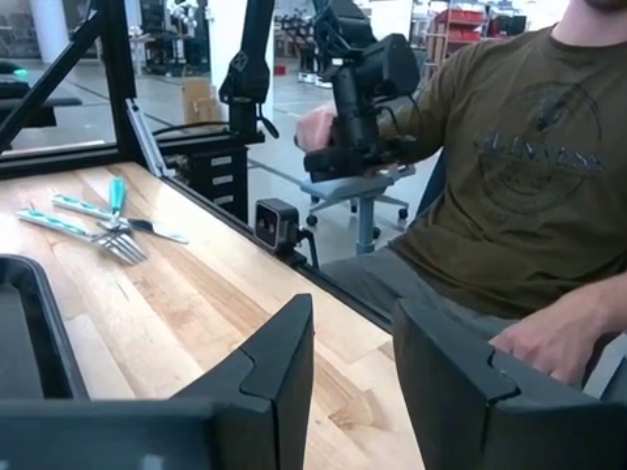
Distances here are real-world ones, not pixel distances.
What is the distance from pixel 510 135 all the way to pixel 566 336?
28.3 cm

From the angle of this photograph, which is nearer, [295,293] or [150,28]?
[295,293]

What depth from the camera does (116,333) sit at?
347 millimetres

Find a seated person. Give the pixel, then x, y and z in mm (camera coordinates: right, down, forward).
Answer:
[547, 170], at (299, -82, 534)

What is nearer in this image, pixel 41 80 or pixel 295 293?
pixel 295 293

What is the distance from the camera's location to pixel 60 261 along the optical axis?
1.446 ft

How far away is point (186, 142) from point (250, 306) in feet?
1.577

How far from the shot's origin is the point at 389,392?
30.9cm

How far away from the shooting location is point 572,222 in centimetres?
52.7

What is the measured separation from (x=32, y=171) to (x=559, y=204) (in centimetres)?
74.4

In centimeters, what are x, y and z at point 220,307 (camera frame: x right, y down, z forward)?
(-8.6, 6.7, 38.8)

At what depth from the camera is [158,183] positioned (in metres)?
0.650

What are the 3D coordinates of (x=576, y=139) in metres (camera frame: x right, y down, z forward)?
(0.322, -0.117, 0.512)

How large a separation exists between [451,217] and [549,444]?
0.626m

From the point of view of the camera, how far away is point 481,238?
23.75 inches

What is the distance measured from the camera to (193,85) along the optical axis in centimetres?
284.8

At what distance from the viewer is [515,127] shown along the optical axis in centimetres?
55.5

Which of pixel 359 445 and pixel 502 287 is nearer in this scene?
pixel 359 445
